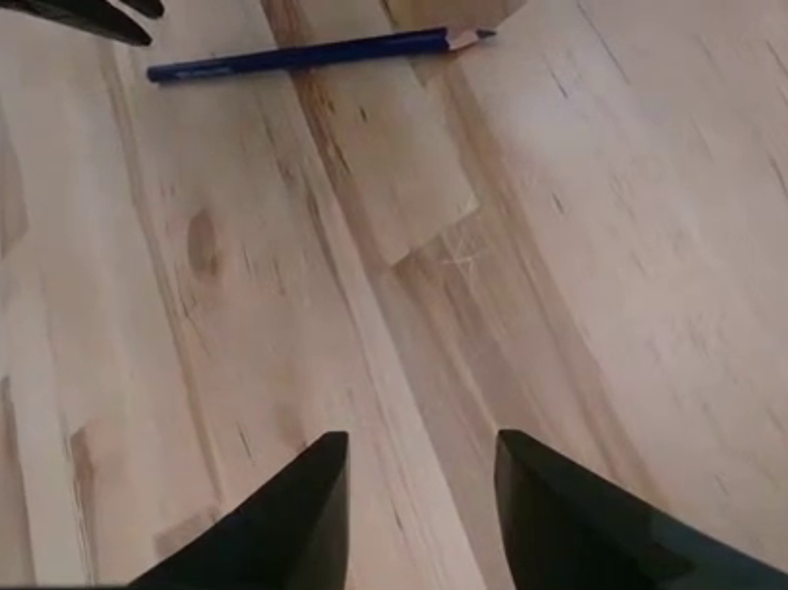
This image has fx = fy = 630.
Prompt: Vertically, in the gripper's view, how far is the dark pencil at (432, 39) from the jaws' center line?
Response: That's 7.9 centimetres up, gripper frame.

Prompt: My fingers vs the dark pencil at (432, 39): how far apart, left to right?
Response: Looks like 1.0 centimetres to the right.

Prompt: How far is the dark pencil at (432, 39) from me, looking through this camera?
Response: The dark pencil at (432, 39) sits about 20.7 centimetres away.

